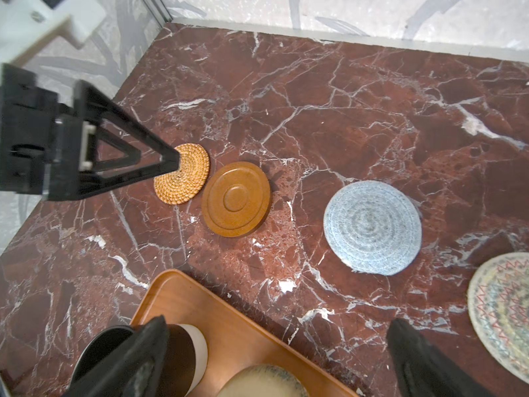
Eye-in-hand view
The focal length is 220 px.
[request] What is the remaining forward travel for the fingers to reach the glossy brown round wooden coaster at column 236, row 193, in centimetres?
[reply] 23.9 centimetres.
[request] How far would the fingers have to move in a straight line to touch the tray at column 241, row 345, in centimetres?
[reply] Estimated at 20.7 centimetres.
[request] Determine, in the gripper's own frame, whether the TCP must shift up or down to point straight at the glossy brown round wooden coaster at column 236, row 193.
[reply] You'd move down.
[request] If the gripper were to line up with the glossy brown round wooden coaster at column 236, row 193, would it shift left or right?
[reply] Looks like left.
